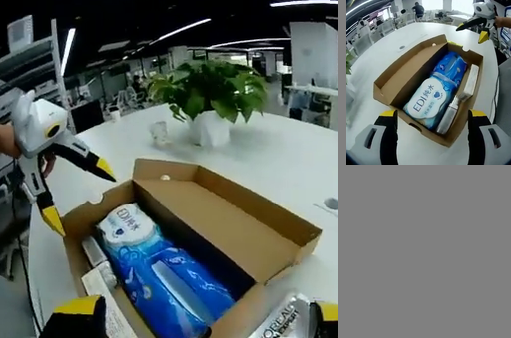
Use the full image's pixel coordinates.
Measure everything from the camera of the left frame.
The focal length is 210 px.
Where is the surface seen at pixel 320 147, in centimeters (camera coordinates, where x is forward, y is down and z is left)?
(57.9, -9.8, -51.2)

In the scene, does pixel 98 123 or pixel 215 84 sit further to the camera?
pixel 98 123

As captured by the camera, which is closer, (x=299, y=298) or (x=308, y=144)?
(x=299, y=298)

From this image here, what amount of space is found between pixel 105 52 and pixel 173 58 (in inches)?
86.21

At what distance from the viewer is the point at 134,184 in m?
0.38

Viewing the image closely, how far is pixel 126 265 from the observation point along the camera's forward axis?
25.4cm

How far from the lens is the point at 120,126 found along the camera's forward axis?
51.89 inches

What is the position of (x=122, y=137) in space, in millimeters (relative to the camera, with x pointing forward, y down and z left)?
(1049, -166, 240)

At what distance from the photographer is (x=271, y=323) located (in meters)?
0.17

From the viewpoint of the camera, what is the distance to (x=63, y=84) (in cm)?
183.7

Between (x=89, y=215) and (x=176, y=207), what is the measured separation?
6.65 inches

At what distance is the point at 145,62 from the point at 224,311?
290.00 inches

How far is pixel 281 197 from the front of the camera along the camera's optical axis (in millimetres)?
384

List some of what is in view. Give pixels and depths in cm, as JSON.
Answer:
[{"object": "potted plant", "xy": [211, 89], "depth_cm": 57.7}]

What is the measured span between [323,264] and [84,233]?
0.41 m

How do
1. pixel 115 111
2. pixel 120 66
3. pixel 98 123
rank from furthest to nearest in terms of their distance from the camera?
1. pixel 120 66
2. pixel 98 123
3. pixel 115 111

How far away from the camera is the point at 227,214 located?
31.5cm

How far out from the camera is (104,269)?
11.02 inches
